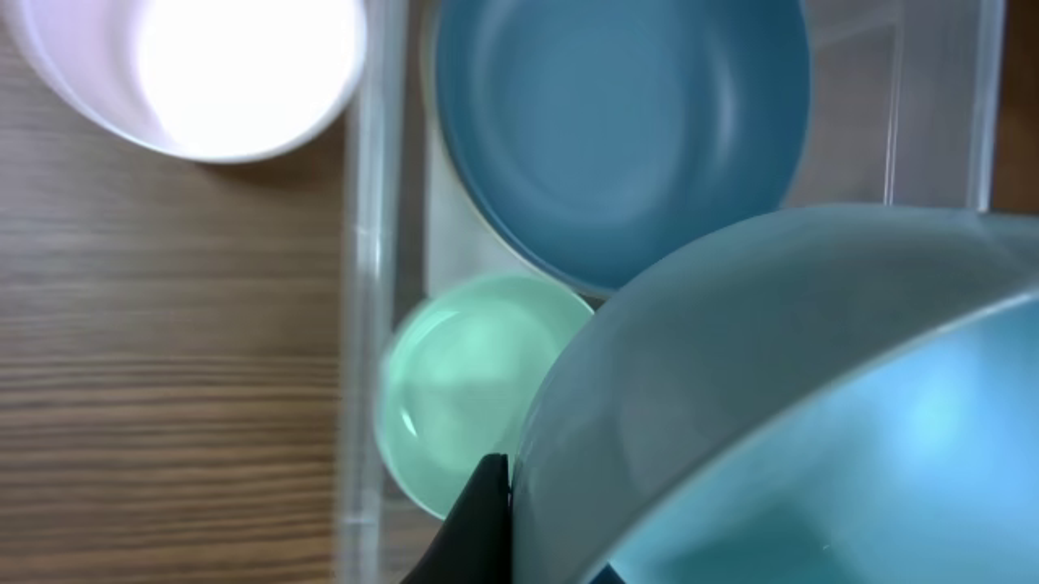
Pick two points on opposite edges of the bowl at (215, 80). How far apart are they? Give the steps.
Physical span ≈ 13.3 cm
Edges: (46, 81), (357, 81)
Apparent span = 357 - 46 = 311 px
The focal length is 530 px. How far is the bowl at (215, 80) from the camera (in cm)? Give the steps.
Distance = focal length * physical span / apparent span = 530 * 13.3 / 311 = 22.7 cm
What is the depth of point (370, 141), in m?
0.269
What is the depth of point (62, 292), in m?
0.229
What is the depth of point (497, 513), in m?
0.072
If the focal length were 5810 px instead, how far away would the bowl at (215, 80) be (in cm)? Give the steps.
Distance = focal length * physical span / apparent span = 5810 * 13.3 / 311 = 248.5 cm
